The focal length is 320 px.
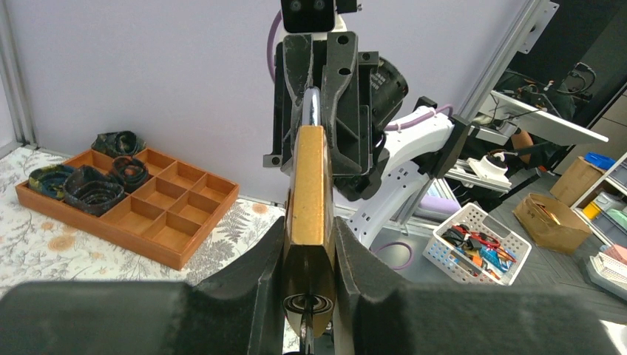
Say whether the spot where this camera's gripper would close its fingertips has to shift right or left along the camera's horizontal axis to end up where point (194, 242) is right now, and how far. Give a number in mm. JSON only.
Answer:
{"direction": "left", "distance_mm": 238}

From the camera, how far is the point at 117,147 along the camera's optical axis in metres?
0.73

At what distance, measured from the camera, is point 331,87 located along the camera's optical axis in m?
0.19

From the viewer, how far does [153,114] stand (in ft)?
2.54

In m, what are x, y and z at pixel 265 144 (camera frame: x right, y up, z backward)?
(-0.129, 0.095, -0.832)

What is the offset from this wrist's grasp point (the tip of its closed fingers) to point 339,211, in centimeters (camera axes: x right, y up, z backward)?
(6.7, -6.2, -68.4)

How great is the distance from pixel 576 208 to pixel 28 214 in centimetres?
459.6

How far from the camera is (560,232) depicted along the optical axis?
8.803ft

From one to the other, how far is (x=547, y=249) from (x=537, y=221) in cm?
24.9

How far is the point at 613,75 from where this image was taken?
3.65m

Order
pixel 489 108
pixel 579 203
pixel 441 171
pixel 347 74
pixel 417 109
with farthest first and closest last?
pixel 579 203, pixel 489 108, pixel 441 171, pixel 417 109, pixel 347 74

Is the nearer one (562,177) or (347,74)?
(347,74)

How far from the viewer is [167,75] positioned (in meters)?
0.72

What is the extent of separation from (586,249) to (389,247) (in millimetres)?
3171

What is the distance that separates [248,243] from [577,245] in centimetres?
322.9

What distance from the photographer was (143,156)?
791 millimetres

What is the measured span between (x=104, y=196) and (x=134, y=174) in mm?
80

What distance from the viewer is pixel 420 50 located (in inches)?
27.91

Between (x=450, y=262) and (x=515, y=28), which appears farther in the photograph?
(x=450, y=262)

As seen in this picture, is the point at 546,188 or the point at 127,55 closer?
the point at 127,55

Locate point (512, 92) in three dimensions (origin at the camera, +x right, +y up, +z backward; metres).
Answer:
(0.567, 0.254, -0.907)

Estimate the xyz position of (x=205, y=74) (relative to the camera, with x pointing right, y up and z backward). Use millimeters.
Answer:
(-251, 244, -724)

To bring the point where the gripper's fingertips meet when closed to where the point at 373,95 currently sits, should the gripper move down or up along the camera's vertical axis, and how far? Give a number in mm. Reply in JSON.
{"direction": "up", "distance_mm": 99}

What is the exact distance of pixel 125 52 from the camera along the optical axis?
693 mm

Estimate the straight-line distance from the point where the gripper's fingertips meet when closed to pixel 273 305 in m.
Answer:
0.07

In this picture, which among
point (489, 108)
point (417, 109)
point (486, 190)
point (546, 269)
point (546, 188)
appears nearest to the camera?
point (417, 109)

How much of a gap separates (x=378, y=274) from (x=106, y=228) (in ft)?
2.17
